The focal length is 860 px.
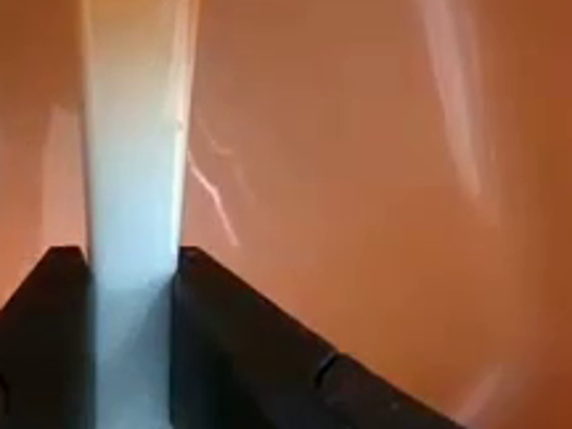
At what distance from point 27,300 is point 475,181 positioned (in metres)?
0.102

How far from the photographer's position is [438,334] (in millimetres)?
186

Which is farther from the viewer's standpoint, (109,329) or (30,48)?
(30,48)

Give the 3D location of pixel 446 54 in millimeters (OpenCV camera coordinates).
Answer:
(24, -25, 145)

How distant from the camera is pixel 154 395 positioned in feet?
0.320

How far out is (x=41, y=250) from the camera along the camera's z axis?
0.136 meters

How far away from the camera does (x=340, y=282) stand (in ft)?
0.551

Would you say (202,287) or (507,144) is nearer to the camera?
(202,287)

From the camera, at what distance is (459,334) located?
0.616 ft

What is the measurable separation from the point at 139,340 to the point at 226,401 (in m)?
0.017

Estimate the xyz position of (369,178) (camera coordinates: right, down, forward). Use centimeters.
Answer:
(1.3, -0.6, 15.6)

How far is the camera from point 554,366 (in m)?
0.187

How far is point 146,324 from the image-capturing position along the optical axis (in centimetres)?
9.5

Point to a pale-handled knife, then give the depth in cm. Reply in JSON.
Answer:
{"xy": [125, 178], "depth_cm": 8.8}

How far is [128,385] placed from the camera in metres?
0.096

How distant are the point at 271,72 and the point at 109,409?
60 millimetres

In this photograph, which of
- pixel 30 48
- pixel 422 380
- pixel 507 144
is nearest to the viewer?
pixel 30 48

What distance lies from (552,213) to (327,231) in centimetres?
4.0
